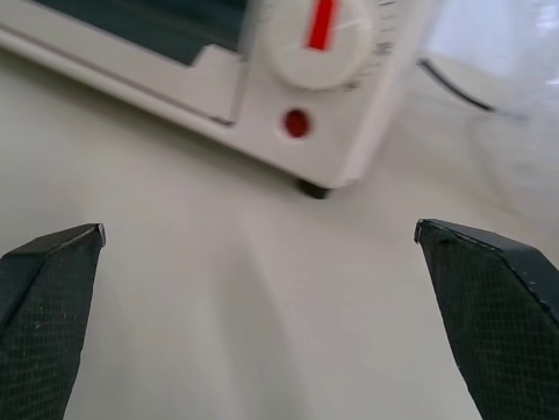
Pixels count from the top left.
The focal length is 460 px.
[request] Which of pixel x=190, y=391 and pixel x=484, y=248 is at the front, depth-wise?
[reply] pixel x=484, y=248
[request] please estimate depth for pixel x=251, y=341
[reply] 15.7 centimetres
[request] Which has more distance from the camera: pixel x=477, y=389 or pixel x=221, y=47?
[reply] pixel x=221, y=47
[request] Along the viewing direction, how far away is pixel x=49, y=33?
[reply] 21.9 centimetres
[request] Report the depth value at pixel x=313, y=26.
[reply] 18.2 centimetres
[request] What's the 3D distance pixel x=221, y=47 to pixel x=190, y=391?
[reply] 14.9 centimetres
